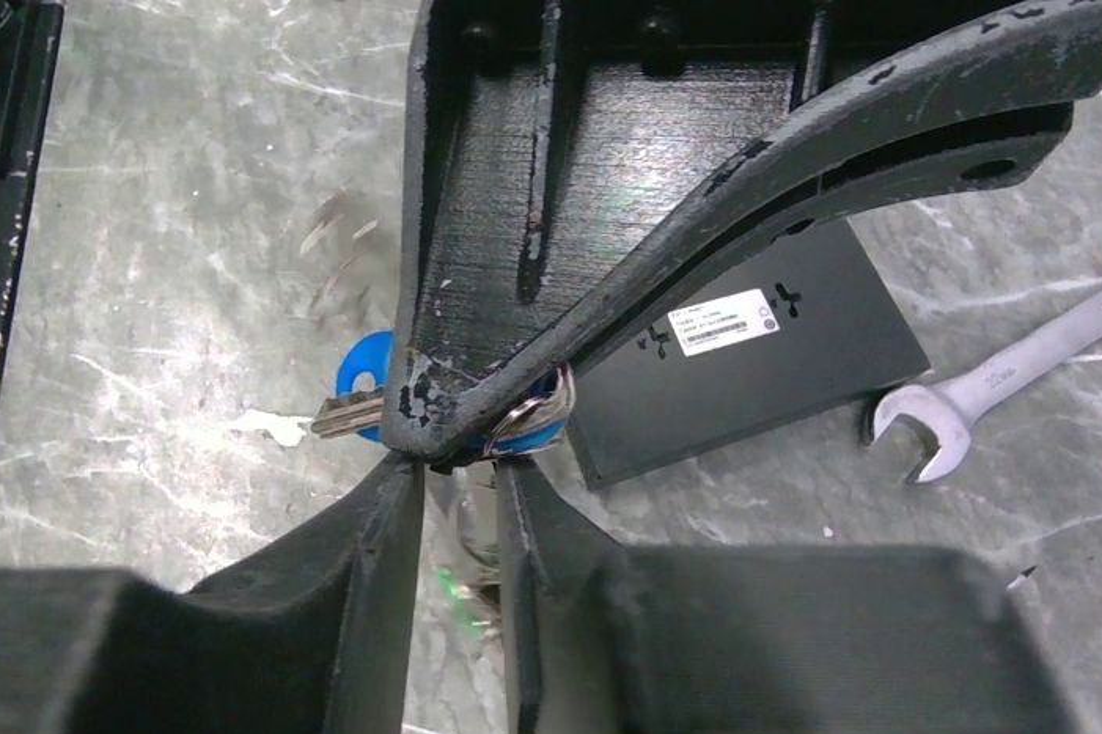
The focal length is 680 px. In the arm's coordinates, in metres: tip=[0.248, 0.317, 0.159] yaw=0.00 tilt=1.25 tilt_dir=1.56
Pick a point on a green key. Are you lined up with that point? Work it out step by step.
Green key: pixel (458, 590)
Where the gripper would land if it went straight down: (462, 459)
Error right in the picture ≈ -0.001 m
Error up in the picture ≈ -0.017 m
Picture right, in the arm's axes = (cos(yaw), sin(yaw)) = (cos(0.00), sin(0.00)) = (1.000, 0.000)
Picture up, in the arm's axes = (-sin(yaw), cos(yaw)) = (0.000, 1.000)
Move = error right × picture right + error up × picture up = -0.001 × (1.000, 0.000) + (-0.017) × (0.000, 1.000) = (-0.001, -0.017) m
Goal = tip + move = (0.248, 0.317) + (-0.001, -0.017) = (0.247, 0.300) m
Distance to move = √((-0.001)² + (-0.017)²) = 0.017 m
Lined up (within 0.02 m)? 0.017 < 0.02, so yes
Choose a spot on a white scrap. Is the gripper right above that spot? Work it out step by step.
White scrap: pixel (264, 426)
Where the gripper would land if it went straight down: (462, 459)
Error right in the picture ≈ -0.088 m
Error up in the picture ≈ 0.052 m
Picture right, in the arm's axes = (cos(yaw), sin(yaw)) = (cos(0.00), sin(0.00)) = (1.000, 0.000)
Picture up, in the arm's axes = (-sin(yaw), cos(yaw)) = (0.000, 1.000)
Move = error right × picture right + error up × picture up = -0.088 × (1.000, 0.000) + 0.052 × (0.000, 1.000) = (-0.088, 0.052) m
Goal = tip + move = (0.248, 0.317) + (-0.088, 0.052) = (0.160, 0.369) m
Distance to move = √((-0.088)² + 0.052²) = 0.102 m
Lined up (within 0.02 m)? 0.102 ≥ 0.02, so no
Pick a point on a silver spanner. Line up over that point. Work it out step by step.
Silver spanner: pixel (1010, 376)
Where the gripper would land if it went straight down: (462, 459)
Error right in the picture ≈ 0.255 m
Error up in the picture ≈ 0.078 m
Picture right, in the arm's axes = (cos(yaw), sin(yaw)) = (cos(0.00), sin(0.00)) = (1.000, 0.000)
Picture up, in the arm's axes = (-sin(yaw), cos(yaw)) = (0.000, 1.000)
Move = error right × picture right + error up × picture up = 0.255 × (1.000, 0.000) + 0.078 × (0.000, 1.000) = (0.255, 0.078) m
Goal = tip + move = (0.248, 0.317) + (0.255, 0.078) = (0.503, 0.395) m
Distance to move = √(0.255² + 0.078²) = 0.267 m
Lined up already (within 0.02 m)? 0.267 ≥ 0.02, so no
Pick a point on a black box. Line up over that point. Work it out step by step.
Black box: pixel (753, 337)
Where the gripper would land if it went straight down: (462, 459)
Error right in the picture ≈ 0.126 m
Error up in the picture ≈ 0.087 m
Picture right, in the arm's axes = (cos(yaw), sin(yaw)) = (cos(0.00), sin(0.00)) = (1.000, 0.000)
Picture up, in the arm's axes = (-sin(yaw), cos(yaw)) = (0.000, 1.000)
Move = error right × picture right + error up × picture up = 0.126 × (1.000, 0.000) + 0.087 × (0.000, 1.000) = (0.126, 0.087) m
Goal = tip + move = (0.248, 0.317) + (0.126, 0.087) = (0.374, 0.404) m
Distance to move = √(0.126² + 0.087²) = 0.153 m
Lined up already (within 0.02 m)? 0.153 ≥ 0.02, so no
